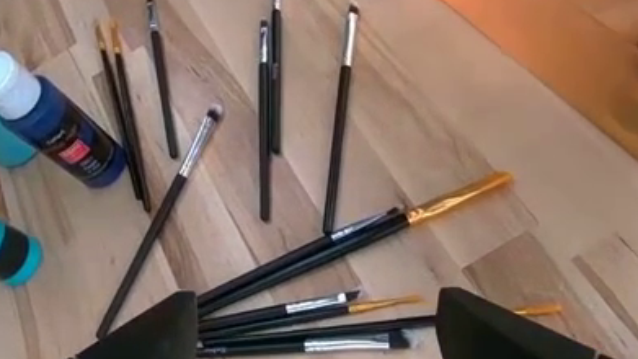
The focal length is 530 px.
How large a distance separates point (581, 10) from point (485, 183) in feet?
0.282

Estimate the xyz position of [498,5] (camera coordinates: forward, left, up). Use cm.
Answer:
(28.9, -9.2, 9.0)

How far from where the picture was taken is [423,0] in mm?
336

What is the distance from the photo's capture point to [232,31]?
35.9 centimetres

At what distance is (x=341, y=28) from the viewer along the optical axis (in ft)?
1.117

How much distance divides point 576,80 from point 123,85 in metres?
0.273

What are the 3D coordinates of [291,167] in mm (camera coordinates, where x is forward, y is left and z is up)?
(304, 16, 7)

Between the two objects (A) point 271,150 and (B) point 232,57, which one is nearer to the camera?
(A) point 271,150

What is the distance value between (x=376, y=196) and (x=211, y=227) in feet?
0.309

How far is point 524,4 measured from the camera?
0.871 feet

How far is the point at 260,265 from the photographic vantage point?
28.1cm

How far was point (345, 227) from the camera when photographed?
278mm

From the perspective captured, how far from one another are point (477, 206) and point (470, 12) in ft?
0.382

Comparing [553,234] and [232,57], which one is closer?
[553,234]

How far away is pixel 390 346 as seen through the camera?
0.247 metres

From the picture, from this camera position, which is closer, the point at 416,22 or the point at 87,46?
the point at 416,22

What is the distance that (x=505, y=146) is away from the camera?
0.283 metres

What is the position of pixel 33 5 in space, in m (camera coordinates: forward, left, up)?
(0.420, 0.232, 0.141)

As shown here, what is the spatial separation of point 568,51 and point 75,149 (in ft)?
0.843

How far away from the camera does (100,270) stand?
30.1 cm

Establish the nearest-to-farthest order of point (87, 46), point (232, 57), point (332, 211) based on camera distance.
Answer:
1. point (332, 211)
2. point (232, 57)
3. point (87, 46)

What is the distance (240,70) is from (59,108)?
4.57 inches

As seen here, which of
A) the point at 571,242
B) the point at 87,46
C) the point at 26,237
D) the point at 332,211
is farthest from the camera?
the point at 87,46
